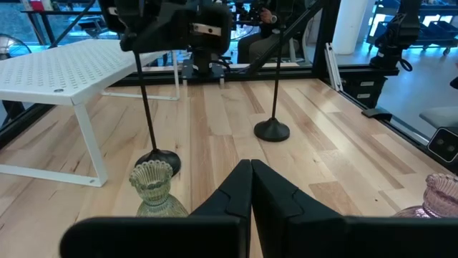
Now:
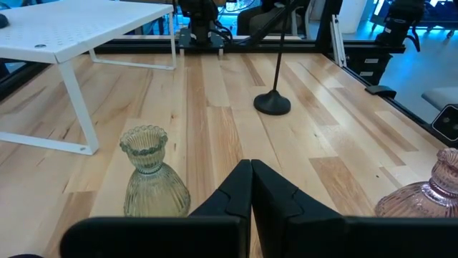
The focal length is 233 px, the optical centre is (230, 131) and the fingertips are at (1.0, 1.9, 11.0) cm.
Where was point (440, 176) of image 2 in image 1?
[431, 201]
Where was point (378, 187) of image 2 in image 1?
[377, 211]
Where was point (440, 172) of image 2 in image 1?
[430, 197]
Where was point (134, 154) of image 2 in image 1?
[142, 188]
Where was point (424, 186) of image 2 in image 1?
[418, 211]
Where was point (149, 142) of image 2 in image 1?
[155, 176]
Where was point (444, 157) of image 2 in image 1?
[432, 182]
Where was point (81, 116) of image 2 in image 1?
[92, 151]
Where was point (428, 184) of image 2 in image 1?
[422, 208]
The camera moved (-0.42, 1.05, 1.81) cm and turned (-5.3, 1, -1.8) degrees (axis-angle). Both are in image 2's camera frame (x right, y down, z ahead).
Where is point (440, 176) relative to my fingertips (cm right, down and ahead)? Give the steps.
Same point in image 1: (431, 201)
Lens distortion: small
Corrected for the turn = (431, 201) rotated by (5.3, -1, 1.8) degrees = (417, 183)
Parallax in x = 417 − 440 = -23 px
Pixels from centre = 417 − 230 = 187 px
Depth = (focal length × move right − pixels from centre × move ahead) / parallax = (233 × (-0.42) − 187 × 1.81) / (-23) = (-97.86 − 338.47) / (-23) = -436.33 / (-23) = 19.0 cm
Right of the camera ≈ 17.4 cm
Down from the camera ≈ 3.8 cm
From the fingertips = (right, down, depth) − fingertips = (17.4, 3.8, 19.0) − (1.0, 1.9, 11.0) = (16.4, 1.9, 8.0) cm
Between the fingers? no
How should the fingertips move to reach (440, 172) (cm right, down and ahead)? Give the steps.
Same point in image 1: (430, 197)
Lens distortion: small
Corrected for the turn = (430, 197) rotated by (5.3, -1, 1.8) degrees = (417, 179)
Parallax in x = 417 − 440 = -23 px
Pixels from centre = 417 − 230 = 187 px
Depth = (focal length × move right − pixels from centre × move ahead) / parallax = (233 × (-0.42) − 187 × 1.81) / (-23) = (-97.86 − 338.47) / (-23) = -436.33 / (-23) = 19.0 cm
Right of the camera ≈ 17.4 cm
Down from the camera ≈ 3.4 cm
From the fingertips = (right, down, depth) − fingertips = (17.4, 3.4, 19.0) − (1.0, 1.9, 11.0) = (16.4, 1.5, 8.0) cm
Between the fingers? no
